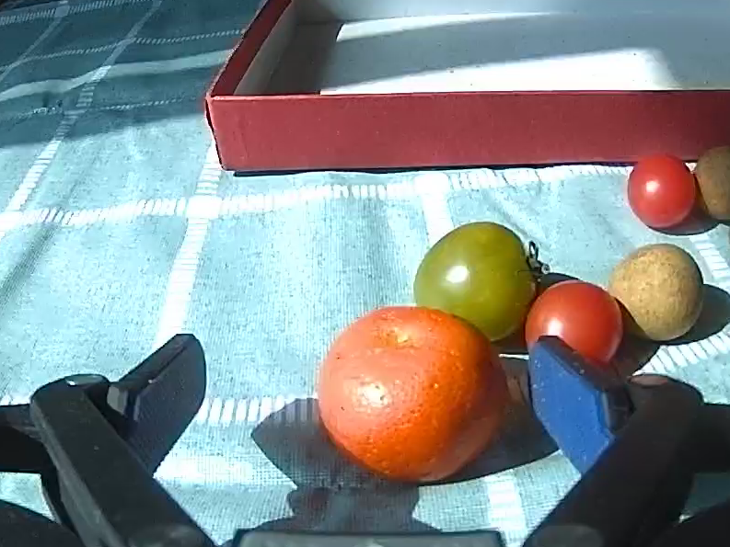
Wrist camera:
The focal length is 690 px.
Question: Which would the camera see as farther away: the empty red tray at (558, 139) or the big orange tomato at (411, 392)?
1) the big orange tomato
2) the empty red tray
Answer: 2

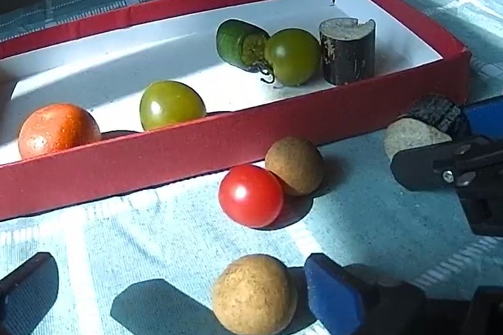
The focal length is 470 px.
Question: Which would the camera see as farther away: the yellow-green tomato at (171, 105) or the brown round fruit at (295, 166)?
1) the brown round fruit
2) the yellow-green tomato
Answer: 2

